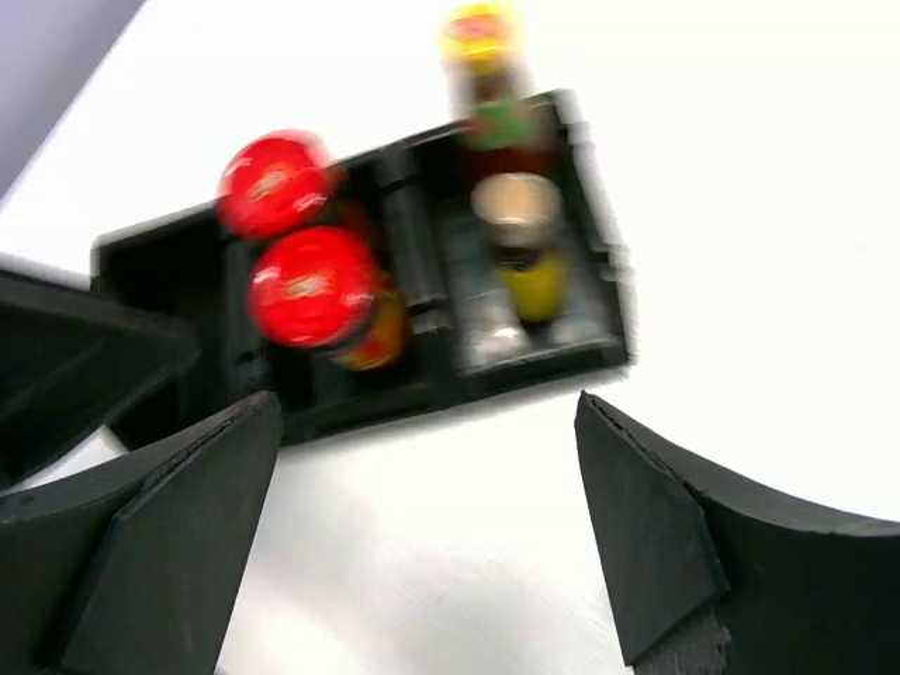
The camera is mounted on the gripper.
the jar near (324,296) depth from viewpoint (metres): 0.282
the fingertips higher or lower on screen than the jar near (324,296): lower
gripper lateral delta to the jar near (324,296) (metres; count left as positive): 0.059
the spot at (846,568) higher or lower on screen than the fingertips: lower
